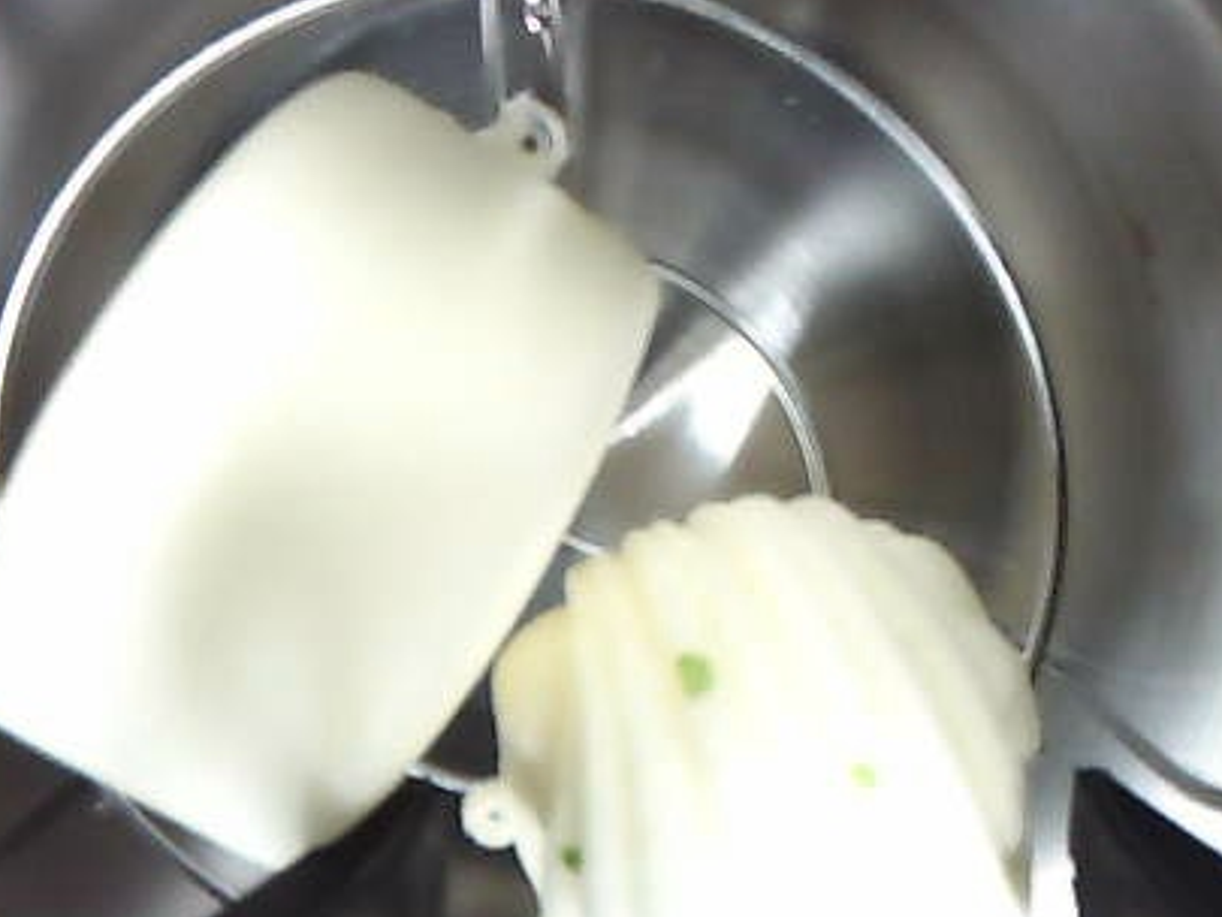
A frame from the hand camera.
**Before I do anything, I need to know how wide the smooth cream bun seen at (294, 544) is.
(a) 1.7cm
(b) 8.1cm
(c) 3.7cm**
(c)

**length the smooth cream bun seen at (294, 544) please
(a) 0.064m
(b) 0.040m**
(a)

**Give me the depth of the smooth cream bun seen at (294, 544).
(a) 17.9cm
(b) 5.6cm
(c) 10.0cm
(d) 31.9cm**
(c)

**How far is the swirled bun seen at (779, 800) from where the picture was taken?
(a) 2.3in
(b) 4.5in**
(b)

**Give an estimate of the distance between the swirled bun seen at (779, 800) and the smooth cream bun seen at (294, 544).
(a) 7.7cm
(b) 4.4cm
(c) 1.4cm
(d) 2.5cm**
(b)

